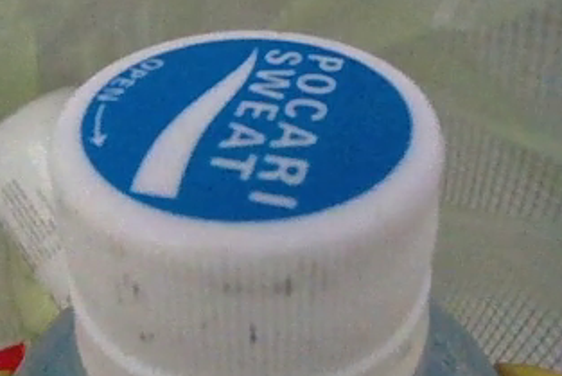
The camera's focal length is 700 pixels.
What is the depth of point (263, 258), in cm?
5.0
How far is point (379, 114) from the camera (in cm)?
6.2
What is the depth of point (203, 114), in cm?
6.2
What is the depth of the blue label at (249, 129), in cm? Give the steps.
Real size ≈ 2.8 cm
Endpoints: (81, 129), (410, 129)
Size in pixels = 410 − 81 = 329 px
Distance = focal length × real size / size in pixels = 700 × 2.8 / 329 = 6.0 cm
